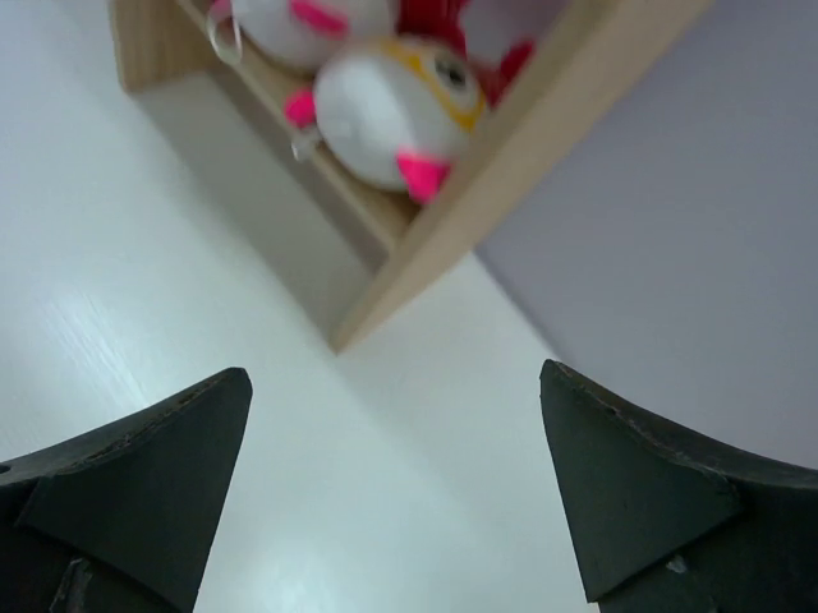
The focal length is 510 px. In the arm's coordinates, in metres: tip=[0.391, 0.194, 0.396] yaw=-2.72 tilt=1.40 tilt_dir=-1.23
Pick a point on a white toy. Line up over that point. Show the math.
White toy: at (396, 105)
Going straight down, the gripper lands at: (242, 518)
Error right in the picture ≈ 0.022 m
Error up in the picture ≈ 0.191 m
Picture right, in the arm's axes = (cos(yaw), sin(yaw)) = (cos(-2.72), sin(-2.72)) = (-0.912, -0.409)
Picture up, in the arm's axes = (-sin(yaw), cos(yaw)) = (0.409, -0.912)
Move = error right × picture right + error up × picture up = 0.022 × (-0.912, -0.409) + 0.191 × (0.409, -0.912) = (0.058, -0.183) m
Goal = tip + move = (0.391, 0.194) + (0.058, -0.183) = (0.449, 0.011) m
Length of the move = √(0.058² + (-0.183)²) = 0.192 m
Lined up to begin with (within 0.02 m)? 0.192 ≥ 0.02, so no
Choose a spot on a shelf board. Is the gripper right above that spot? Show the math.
Shelf board: at (387, 213)
Going straight down, the gripper lands at: (242, 518)
Error right in the picture ≈ 0.047 m
Error up in the picture ≈ 0.181 m
Picture right, in the arm's axes = (cos(yaw), sin(yaw)) = (cos(-2.72), sin(-2.72)) = (-0.912, -0.409)
Picture up, in the arm's axes = (-sin(yaw), cos(yaw)) = (0.409, -0.912)
Move = error right × picture right + error up × picture up = 0.047 × (-0.912, -0.409) + 0.181 × (0.409, -0.912) = (0.031, -0.184) m
Goal = tip + move = (0.391, 0.194) + (0.031, -0.184) = (0.422, 0.010) m
Length of the move = √(0.031² + (-0.184)²) = 0.187 m
Lined up (within 0.02 m)? 0.187 ≥ 0.02, so no
